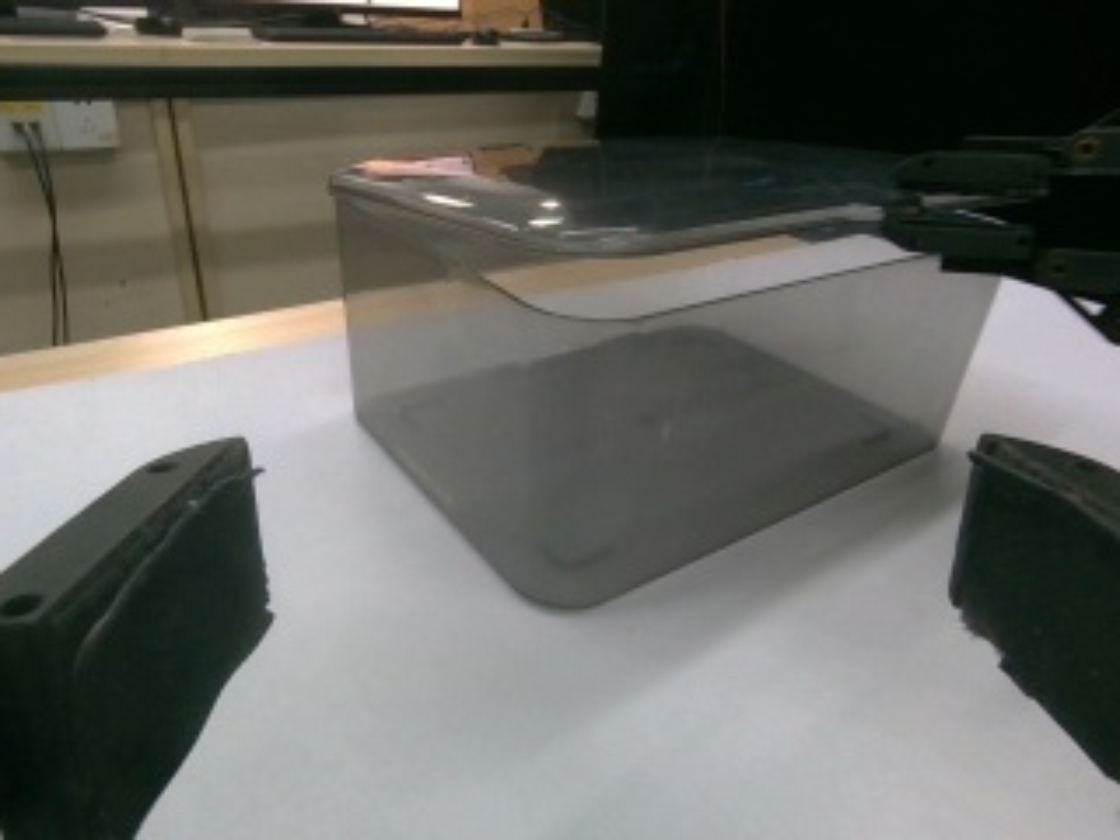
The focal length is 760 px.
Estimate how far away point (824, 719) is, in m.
0.208
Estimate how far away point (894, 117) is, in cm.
124.6
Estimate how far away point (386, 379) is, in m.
0.291
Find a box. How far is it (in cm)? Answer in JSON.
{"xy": [659, 355], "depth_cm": 20.3}
